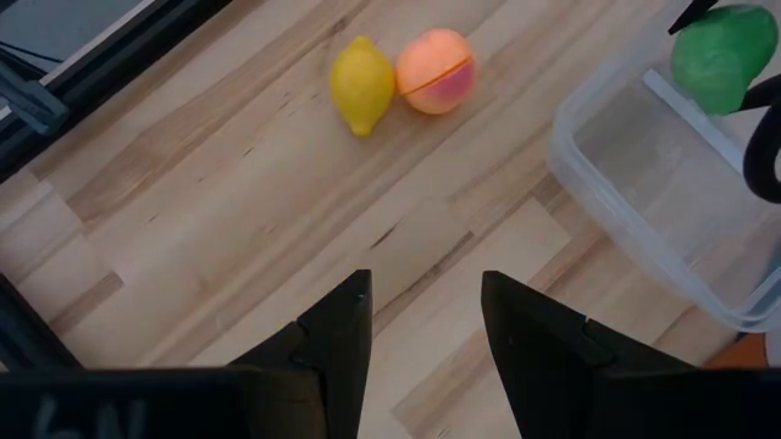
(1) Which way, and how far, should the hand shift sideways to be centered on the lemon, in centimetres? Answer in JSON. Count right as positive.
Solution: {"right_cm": -3.0}
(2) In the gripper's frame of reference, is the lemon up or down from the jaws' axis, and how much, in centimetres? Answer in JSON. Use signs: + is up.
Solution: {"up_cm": 5.9}
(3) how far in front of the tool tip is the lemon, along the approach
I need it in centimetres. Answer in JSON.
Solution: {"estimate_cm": 16.6}
